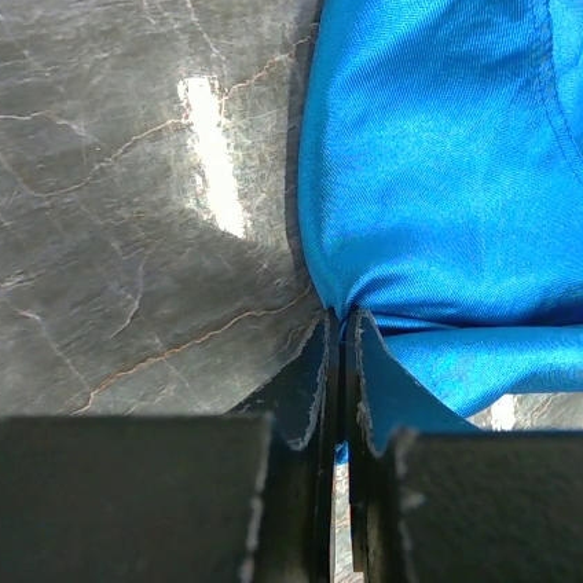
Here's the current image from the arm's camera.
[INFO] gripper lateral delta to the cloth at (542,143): 6.4 cm right.
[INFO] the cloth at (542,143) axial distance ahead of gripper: 5.7 cm.
